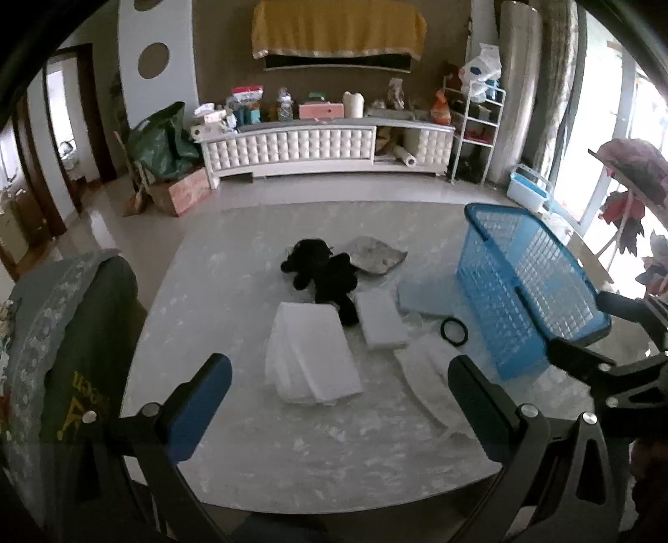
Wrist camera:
Question: I'd like the distance from the camera to the black plush toy. I need it in centimeters. Use a full sentence.
Answer: The black plush toy has a depth from the camera of 36.2 centimeters.

Question: between the ribbed white cloth at (426, 375) and the marbled table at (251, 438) which is further from camera
Use a full sentence.
Answer: From the camera's viewpoint, the farther of the ribbed white cloth at (426, 375) and the marbled table is the ribbed white cloth.

Question: How far is the white shelf rack from where the picture was taken? I need it in centimeters. Use a full sentence.
Answer: As far as I can tell, the white shelf rack is 145.0 centimeters from the camera.

Question: Check whether the width of the grey cushion is under 20 centimeters. True or false?
Answer: True

Question: distance from camera to the white cabinet? I need it in centimeters. Use a full sentence.
Answer: The white cabinet appears at a camera distance of 147.5 centimeters.

Question: Please identify which of the white foam block and the folded white cloth at (311, 355) is nearest the camera. Use a full sentence.
Answer: When the white foam block and the folded white cloth at (311, 355) are compared by distance to the camera, the closer is the folded white cloth.

